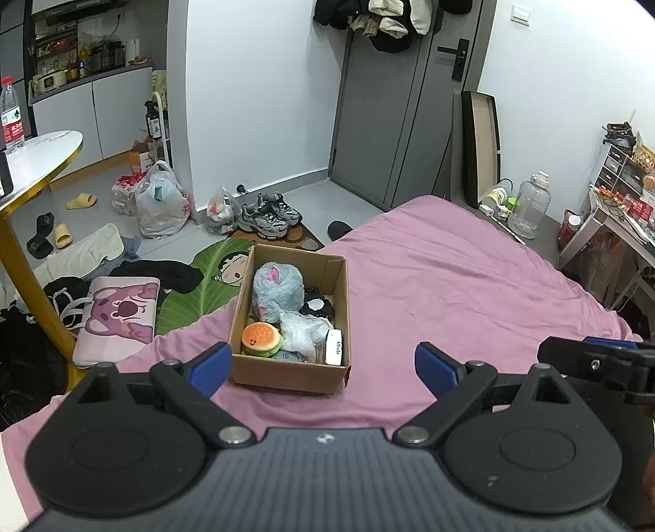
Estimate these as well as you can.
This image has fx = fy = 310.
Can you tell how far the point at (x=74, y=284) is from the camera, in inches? The point at (x=74, y=284) sits about 33in away.
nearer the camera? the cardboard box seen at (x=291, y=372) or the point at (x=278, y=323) the cardboard box seen at (x=291, y=372)
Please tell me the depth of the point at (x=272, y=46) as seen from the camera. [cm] Close to 106cm.
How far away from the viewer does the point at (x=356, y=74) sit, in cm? I'd say 137cm.
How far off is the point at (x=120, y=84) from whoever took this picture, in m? The camera is 1.45m from the point at (x=120, y=84).
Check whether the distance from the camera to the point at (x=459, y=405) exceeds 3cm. yep
